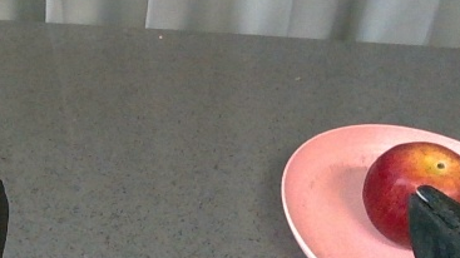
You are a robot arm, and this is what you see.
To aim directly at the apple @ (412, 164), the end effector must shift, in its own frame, down.
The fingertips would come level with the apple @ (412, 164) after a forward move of 21cm.
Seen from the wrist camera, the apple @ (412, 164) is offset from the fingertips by 18cm to the right.
